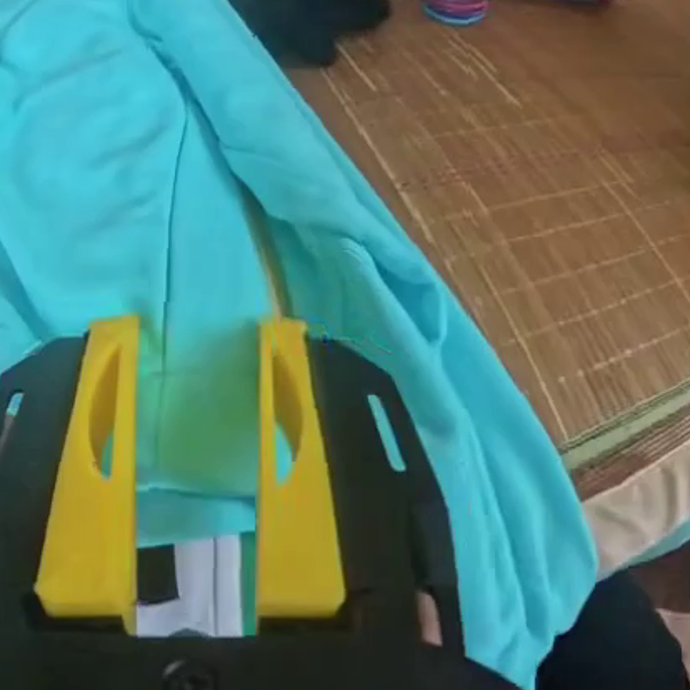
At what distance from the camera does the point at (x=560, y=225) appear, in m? 0.31
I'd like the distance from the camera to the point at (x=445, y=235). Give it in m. 0.30
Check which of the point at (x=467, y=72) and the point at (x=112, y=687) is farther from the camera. point at (x=467, y=72)
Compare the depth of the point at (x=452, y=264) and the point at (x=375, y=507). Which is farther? point at (x=452, y=264)
